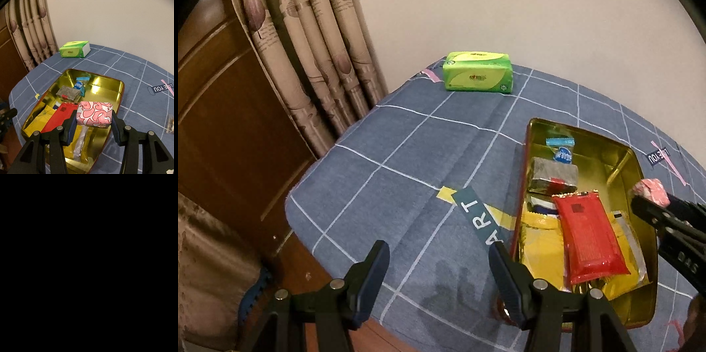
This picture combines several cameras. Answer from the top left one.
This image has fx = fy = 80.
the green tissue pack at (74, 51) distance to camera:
0.36 meters
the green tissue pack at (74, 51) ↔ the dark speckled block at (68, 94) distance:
0.24 meters
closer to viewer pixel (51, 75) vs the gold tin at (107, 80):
The gold tin at (107, 80)
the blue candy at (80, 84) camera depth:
0.23 meters
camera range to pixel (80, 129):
0.14 meters
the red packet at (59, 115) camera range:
0.16 meters
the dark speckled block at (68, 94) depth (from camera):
0.21 meters
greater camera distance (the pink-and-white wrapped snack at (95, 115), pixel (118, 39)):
Pixel (118, 39)
